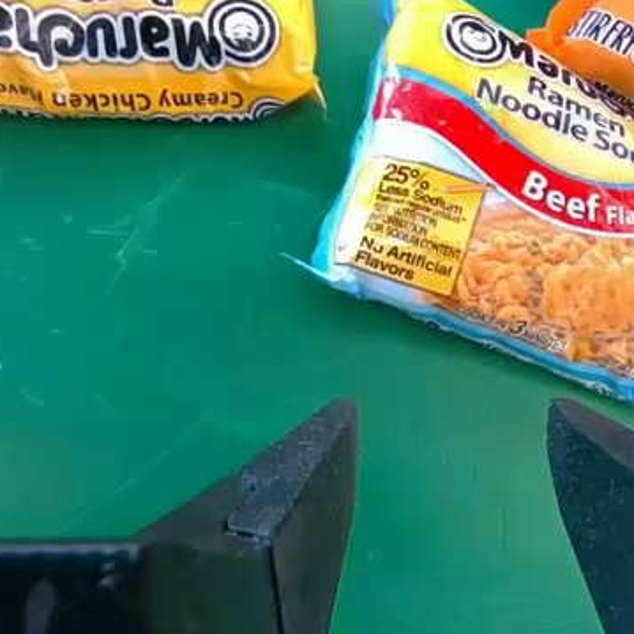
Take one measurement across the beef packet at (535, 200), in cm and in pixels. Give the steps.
Real size ≈ 9.2 cm
Endpoints: (479, 342), (580, 87)
Apparent size = sqrt((580 - 479)^2 + (342 - 87)^2) = 274 px
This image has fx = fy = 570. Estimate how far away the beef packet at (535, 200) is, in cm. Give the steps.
Distance from the camera = focal length * real size / apparent size = 570 * 9.2 / 274 = 19.1 cm
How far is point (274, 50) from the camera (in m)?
0.180
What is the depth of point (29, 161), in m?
0.181
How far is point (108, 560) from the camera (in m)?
0.035
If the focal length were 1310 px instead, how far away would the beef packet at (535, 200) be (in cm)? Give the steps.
Distance from the camera = focal length * real size / apparent size = 1310 * 9.2 / 274 = 44.0 cm
